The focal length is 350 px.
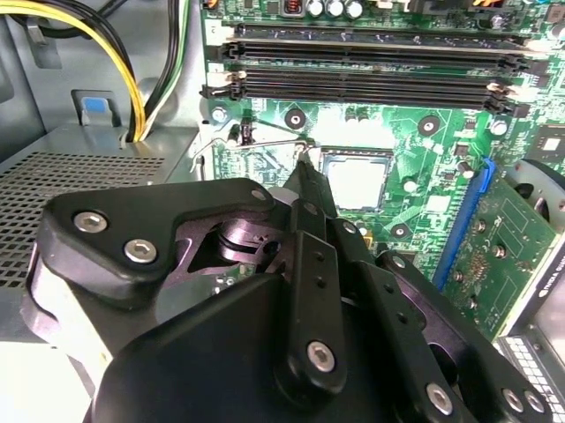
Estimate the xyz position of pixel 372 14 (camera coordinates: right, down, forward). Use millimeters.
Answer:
(44, -93, 166)

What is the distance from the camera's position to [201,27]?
0.570 ft

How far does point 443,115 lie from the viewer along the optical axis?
0.631 feet

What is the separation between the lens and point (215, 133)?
20.6 centimetres

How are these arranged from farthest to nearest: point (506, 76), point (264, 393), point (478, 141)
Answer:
point (478, 141) > point (506, 76) > point (264, 393)

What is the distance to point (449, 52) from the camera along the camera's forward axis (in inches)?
6.54

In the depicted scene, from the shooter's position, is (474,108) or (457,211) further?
(457,211)

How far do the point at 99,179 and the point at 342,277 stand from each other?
0.395 feet

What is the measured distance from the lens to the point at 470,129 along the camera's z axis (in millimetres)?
196

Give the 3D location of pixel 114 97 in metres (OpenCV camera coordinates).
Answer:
(-0.099, -0.066, 0.206)

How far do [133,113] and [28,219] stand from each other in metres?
0.074

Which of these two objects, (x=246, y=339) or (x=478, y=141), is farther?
(x=478, y=141)

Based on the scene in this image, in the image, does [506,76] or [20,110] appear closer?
[506,76]

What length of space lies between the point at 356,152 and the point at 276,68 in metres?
0.066

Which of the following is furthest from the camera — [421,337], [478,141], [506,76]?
[478,141]

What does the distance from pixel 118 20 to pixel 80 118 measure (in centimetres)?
6.5

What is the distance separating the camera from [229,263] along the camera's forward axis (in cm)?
11.3

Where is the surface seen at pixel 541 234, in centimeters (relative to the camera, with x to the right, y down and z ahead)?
(11.7, 1.2, 15.6)

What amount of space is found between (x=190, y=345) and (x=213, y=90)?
0.143m

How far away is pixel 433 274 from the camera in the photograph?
259mm

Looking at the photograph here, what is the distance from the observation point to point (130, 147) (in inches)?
7.48

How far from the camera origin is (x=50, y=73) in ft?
0.654
